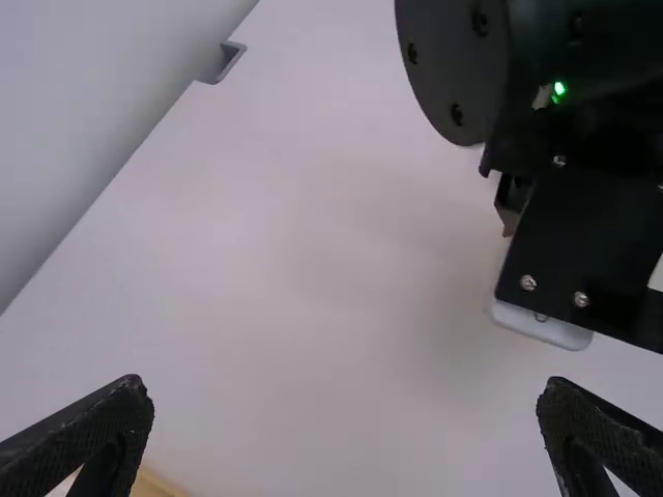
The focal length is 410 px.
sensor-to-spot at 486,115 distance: 97 mm
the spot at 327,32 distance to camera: 451 mm
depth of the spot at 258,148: 387 mm
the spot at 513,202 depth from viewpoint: 198 mm
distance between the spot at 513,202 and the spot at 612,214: 55 mm
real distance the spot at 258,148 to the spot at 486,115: 319 mm
